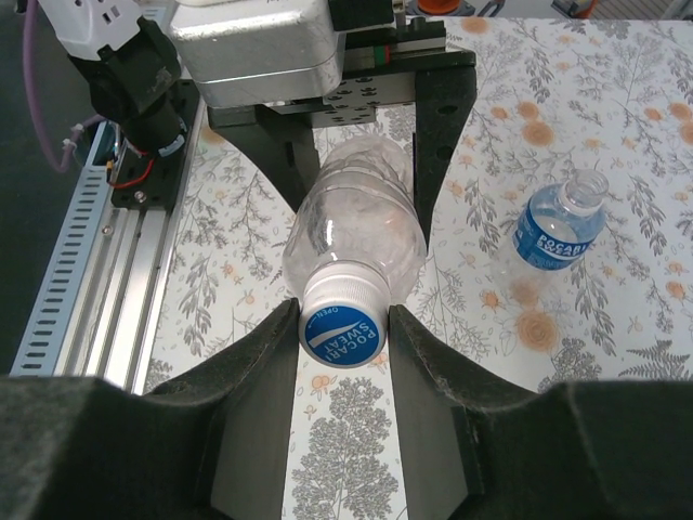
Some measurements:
### Which way should I push the blue-labelled bottle @ (x=558, y=244) to get it farther from the blue cap @ (x=342, y=309): left or right, from the camera's view?
Right

### From the camera's view, to catch the blue-labelled bottle @ (x=558, y=244) before it topples sideways into the blue cap @ (x=342, y=309), put the support on its left or right side?
Left

### A shout from the camera bounces off each object. Which of the blue cap @ (x=342, y=309) or the blue-labelled bottle @ (x=558, y=244) sends its echo back quicker?
The blue cap

### Comparing closeness to the camera, which of these claims is a mistake: the blue-labelled bottle @ (x=558, y=244) is nearer or the blue cap @ (x=342, y=309) is nearer?
The blue-labelled bottle is nearer

